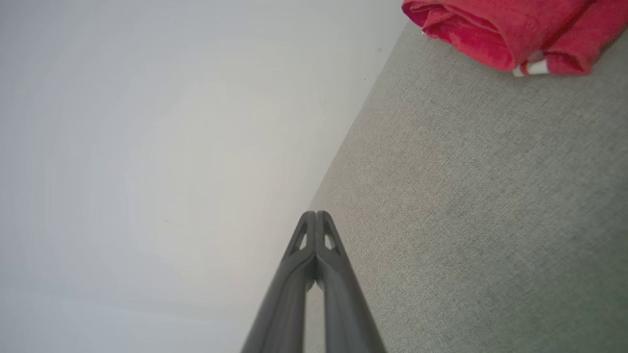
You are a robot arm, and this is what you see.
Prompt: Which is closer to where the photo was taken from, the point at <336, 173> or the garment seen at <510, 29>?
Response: The garment seen at <510, 29>

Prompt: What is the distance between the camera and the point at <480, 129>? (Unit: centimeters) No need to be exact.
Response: 17cm

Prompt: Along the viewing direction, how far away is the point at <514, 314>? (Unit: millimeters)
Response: 122mm

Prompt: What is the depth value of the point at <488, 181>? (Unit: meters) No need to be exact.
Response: 0.15m

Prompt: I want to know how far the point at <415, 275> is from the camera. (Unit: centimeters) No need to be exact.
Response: 18cm

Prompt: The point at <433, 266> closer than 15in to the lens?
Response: Yep

